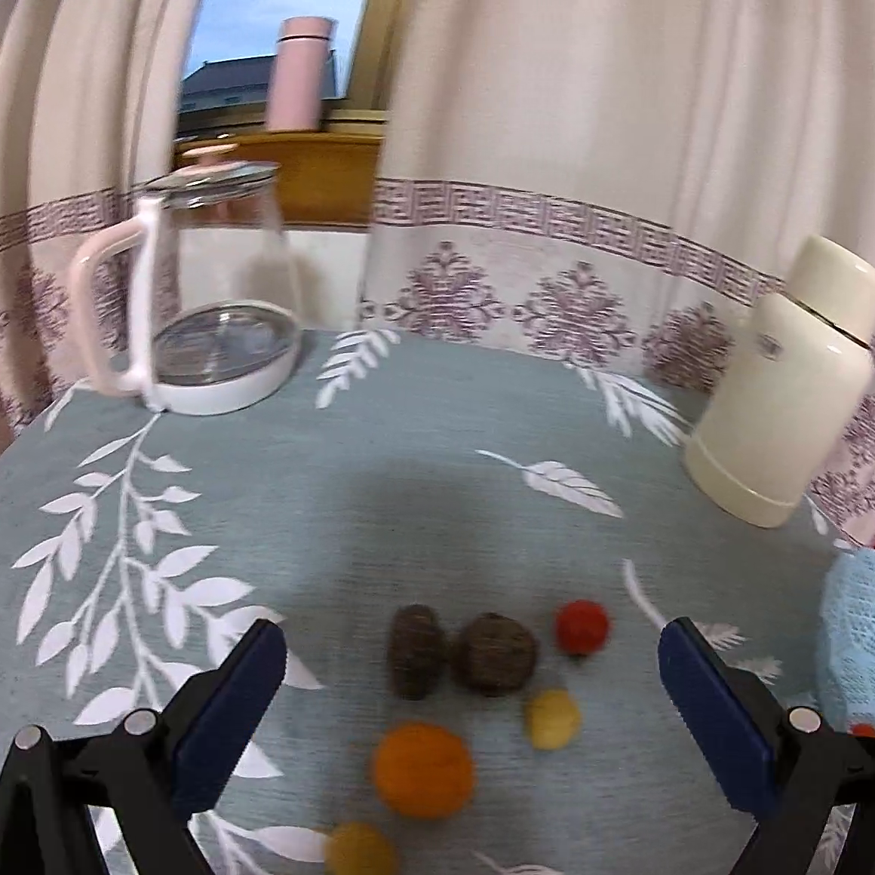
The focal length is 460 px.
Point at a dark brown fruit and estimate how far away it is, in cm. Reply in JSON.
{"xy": [495, 652], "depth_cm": 20.1}
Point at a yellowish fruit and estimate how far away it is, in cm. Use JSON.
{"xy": [554, 719], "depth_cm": 18.1}
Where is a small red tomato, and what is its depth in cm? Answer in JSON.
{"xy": [584, 624], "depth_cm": 21.9}
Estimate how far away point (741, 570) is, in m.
0.297
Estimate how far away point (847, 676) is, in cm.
17.0
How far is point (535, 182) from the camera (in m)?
0.406
